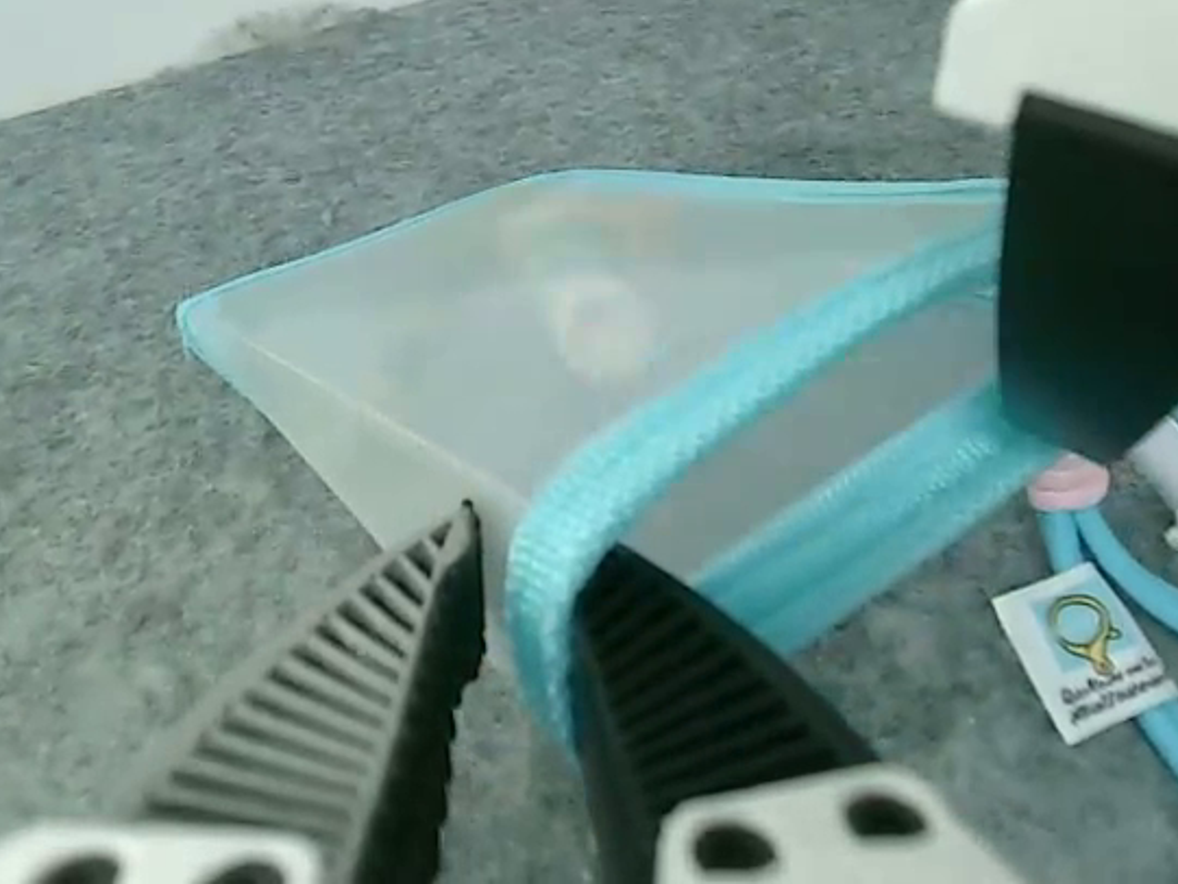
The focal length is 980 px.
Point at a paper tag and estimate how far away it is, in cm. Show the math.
Location: (1087, 656)
Edges: (1031, 676), (1134, 621)
Apparent size = √((1134 - 1031)² + (676 - 621)²) = 117 px
Physical size ≈ 2.3 cm
Distance from the camera = focal length × physical size / apparent size = 980 × 2.3 / 117 = 19.3 cm
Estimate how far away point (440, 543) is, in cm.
12.1
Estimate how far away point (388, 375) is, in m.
0.23
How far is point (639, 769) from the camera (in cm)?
8.7
